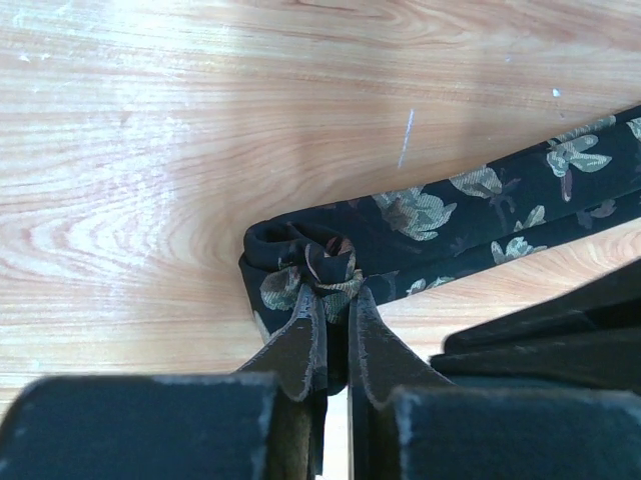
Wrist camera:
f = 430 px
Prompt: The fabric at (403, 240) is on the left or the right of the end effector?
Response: right

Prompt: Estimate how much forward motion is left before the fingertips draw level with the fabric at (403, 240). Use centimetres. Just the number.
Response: 3.2

